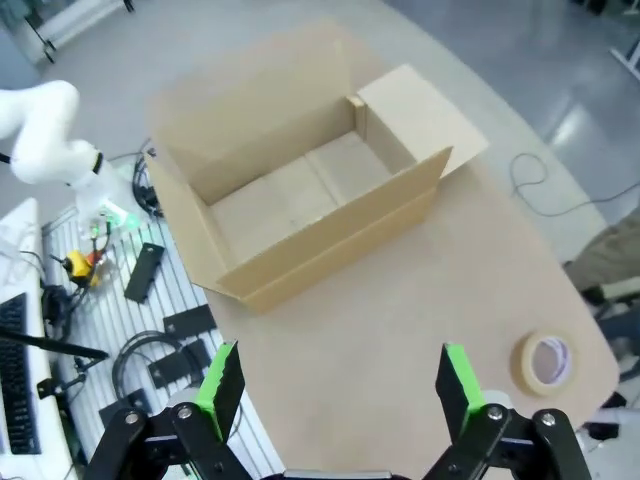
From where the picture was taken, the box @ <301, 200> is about 68 cm away.
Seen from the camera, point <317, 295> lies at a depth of 61 cm.
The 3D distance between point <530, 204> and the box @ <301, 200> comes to 139 cm.
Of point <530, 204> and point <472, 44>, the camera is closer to point <530, 204>.
